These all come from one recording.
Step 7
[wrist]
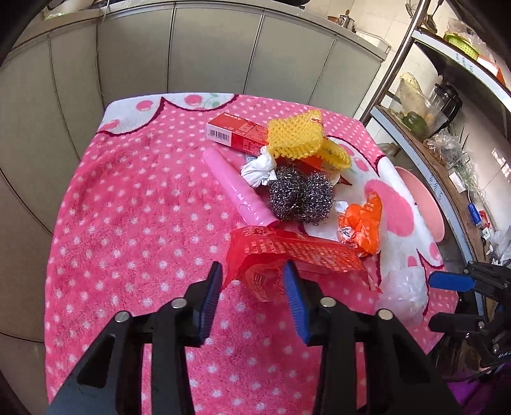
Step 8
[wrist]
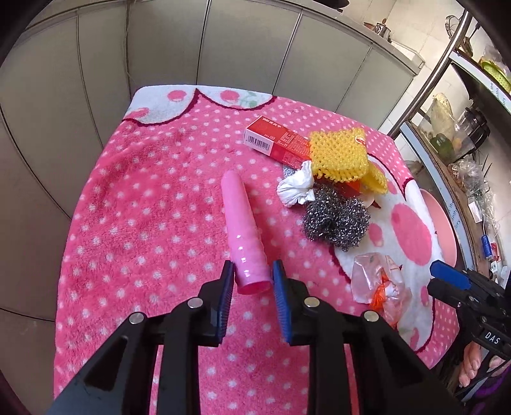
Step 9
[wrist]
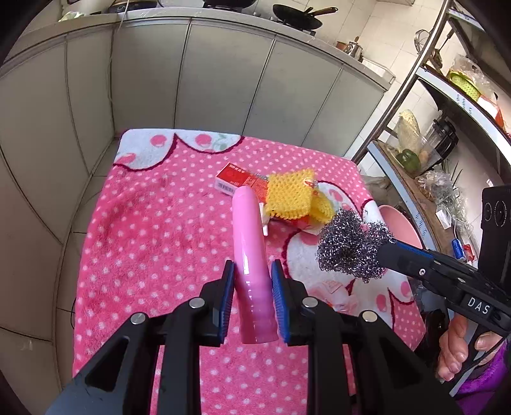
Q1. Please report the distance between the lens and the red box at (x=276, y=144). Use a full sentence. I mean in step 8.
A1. From the lens, the red box at (x=276, y=144) is about 0.19 m away.

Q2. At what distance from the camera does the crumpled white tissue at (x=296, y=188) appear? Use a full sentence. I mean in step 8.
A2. From the lens, the crumpled white tissue at (x=296, y=188) is about 0.17 m away.

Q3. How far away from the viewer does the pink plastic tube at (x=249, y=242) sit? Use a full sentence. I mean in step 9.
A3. The pink plastic tube at (x=249, y=242) is at a depth of 0.12 m.

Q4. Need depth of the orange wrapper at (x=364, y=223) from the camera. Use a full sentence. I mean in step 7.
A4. From the lens, the orange wrapper at (x=364, y=223) is about 0.15 m away.

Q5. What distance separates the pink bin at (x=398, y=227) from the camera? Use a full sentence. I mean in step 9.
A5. The pink bin at (x=398, y=227) appears at a camera distance of 0.49 m.

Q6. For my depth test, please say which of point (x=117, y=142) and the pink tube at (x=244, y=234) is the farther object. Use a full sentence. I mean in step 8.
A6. Between the pink tube at (x=244, y=234) and point (x=117, y=142), the one that lies farther from the camera is point (x=117, y=142).

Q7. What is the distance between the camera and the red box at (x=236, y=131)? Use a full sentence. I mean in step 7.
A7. As far as I can tell, the red box at (x=236, y=131) is 0.20 m from the camera.

